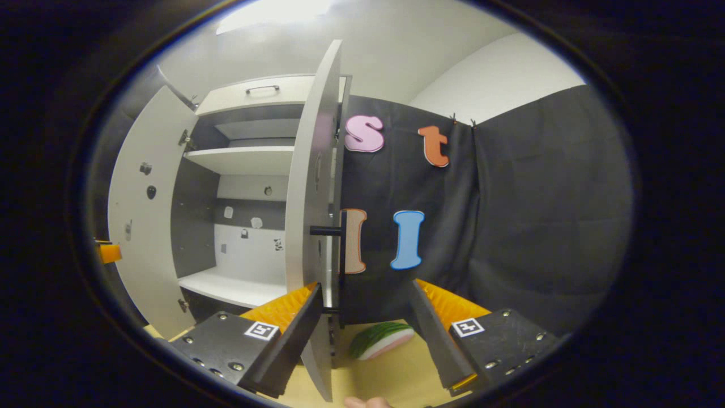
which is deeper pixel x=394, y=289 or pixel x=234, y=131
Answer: Pixel x=394, y=289 is further.
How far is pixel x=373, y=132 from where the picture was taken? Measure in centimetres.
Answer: About 75 cm.
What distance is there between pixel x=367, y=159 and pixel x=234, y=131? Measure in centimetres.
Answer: I'd say 56 cm.
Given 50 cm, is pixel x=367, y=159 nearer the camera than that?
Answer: No.
